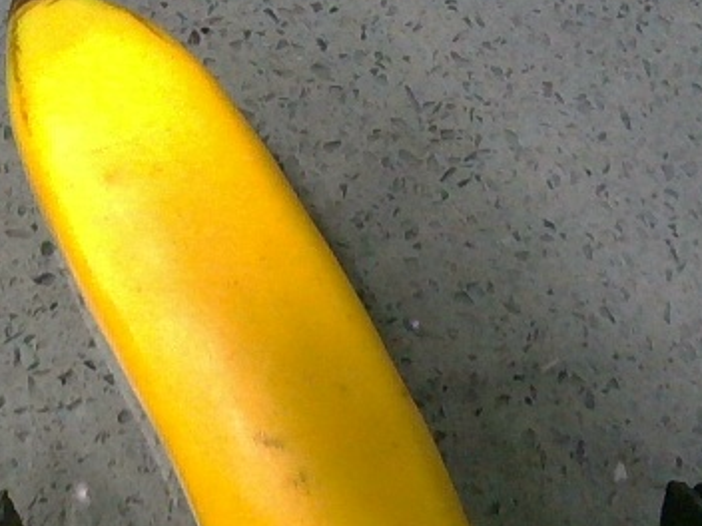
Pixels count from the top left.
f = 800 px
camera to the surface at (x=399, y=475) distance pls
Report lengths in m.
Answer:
Approximately 0.095m.
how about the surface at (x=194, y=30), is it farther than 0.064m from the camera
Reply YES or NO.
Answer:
YES.
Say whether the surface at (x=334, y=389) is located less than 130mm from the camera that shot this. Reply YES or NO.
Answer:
YES.
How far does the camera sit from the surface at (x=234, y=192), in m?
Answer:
Approximately 0.100m.
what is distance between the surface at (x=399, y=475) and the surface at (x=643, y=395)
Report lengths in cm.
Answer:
Approximately 7.3cm.
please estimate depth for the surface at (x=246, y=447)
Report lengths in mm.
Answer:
Approximately 91mm.
